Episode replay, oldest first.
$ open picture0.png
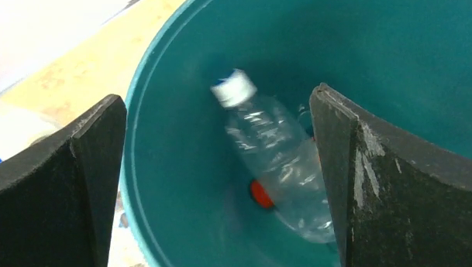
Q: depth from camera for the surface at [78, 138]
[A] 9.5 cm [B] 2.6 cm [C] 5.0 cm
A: A
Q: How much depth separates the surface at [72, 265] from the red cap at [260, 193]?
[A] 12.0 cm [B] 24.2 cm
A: B
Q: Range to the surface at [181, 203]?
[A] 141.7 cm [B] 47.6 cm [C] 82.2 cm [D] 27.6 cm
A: D
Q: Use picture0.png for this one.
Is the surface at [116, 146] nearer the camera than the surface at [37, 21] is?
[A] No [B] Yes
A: B
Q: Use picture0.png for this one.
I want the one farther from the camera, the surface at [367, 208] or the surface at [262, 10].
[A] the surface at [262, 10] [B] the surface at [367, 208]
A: A
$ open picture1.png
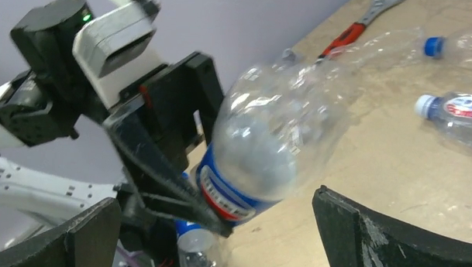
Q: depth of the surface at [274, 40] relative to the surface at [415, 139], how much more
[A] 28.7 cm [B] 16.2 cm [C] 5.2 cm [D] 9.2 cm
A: A
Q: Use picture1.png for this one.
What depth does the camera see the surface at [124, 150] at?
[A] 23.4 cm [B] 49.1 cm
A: A
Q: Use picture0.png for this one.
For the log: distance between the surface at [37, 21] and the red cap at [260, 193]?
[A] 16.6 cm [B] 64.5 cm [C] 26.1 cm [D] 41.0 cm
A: D
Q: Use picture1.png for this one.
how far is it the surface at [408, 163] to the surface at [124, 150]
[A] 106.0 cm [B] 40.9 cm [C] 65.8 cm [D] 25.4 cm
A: B
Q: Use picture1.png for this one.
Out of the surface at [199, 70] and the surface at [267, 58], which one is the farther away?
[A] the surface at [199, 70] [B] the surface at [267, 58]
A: B
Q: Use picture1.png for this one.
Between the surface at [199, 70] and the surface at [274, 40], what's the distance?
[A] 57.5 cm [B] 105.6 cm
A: A
